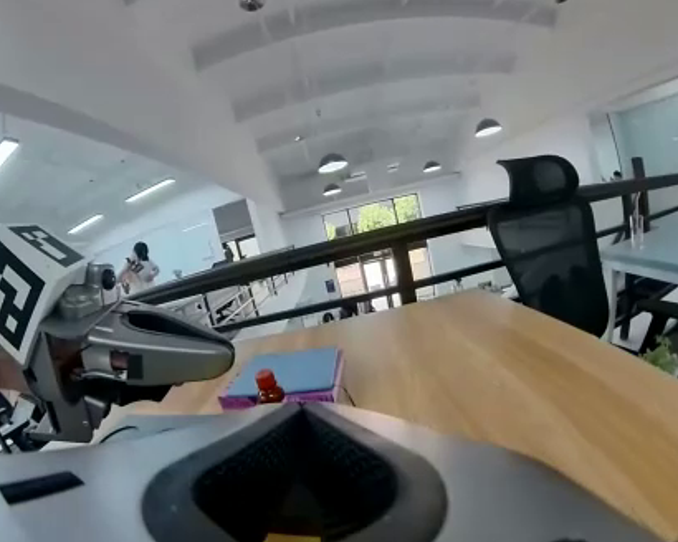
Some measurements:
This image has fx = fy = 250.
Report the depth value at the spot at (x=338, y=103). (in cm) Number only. 448.1
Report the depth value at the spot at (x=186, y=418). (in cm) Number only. 30.9
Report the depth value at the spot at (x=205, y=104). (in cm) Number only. 282.6
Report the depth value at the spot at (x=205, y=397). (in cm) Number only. 48.4
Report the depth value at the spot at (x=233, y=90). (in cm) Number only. 335.7
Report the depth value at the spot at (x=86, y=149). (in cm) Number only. 282.5
